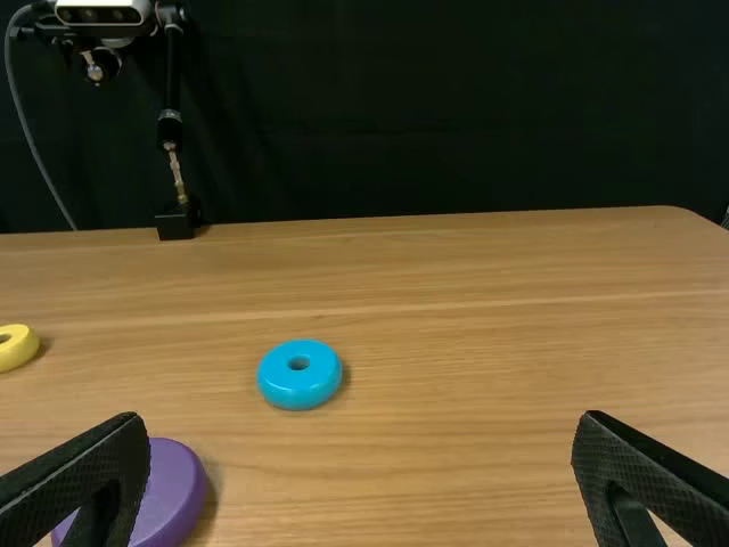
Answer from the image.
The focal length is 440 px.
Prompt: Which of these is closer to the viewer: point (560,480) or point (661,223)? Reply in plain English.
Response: Should be point (560,480).

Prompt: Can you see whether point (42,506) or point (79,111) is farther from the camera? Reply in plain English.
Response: The more distant is point (79,111).

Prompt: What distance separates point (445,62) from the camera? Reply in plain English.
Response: I'd say 61.2 centimeters.

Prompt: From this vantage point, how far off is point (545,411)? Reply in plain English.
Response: Somewhere near 30.6 centimeters.

